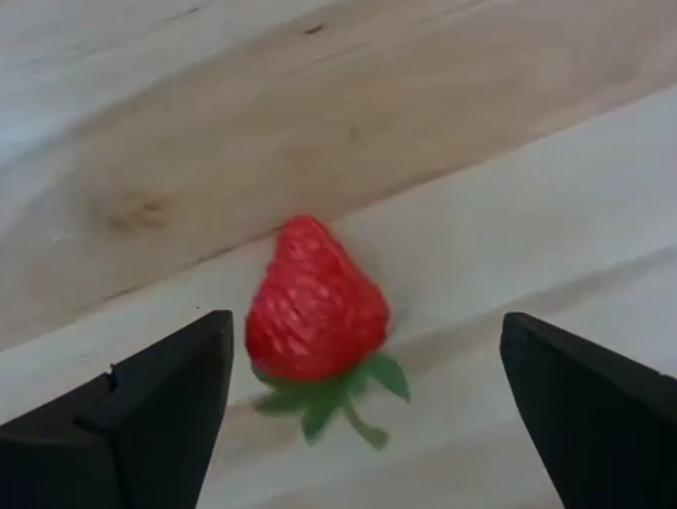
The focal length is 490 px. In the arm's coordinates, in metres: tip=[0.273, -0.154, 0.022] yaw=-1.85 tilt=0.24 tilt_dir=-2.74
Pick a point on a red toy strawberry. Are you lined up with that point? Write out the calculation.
Red toy strawberry: at (313, 303)
Spot straight below the gripper: (366, 322)
Offset right in the image ≈ -0.012 m
Offset up in the image ≈ 0.006 m
Image right, in the arm's axes = (cos(yaw), sin(yaw)) = (cos(-1.85), sin(-1.85)) = (-0.276, -0.961)
Image up, in the arm's axes = (-sin(yaw), cos(yaw)) = (0.961, -0.276)
Move = offset right × image right + offset up × image up = -0.012 × (-0.276, -0.961) + 0.006 × (0.961, -0.276) = (0.009, 0.010) m
Target = tip + move = (0.273, -0.154) + (0.009, 0.010) = (0.282, -0.144) m
Distance to move = √(0.009² + 0.010²) = 0.013 m
Lined up (within 0.02 m)? 0.013 < 0.02, so yes
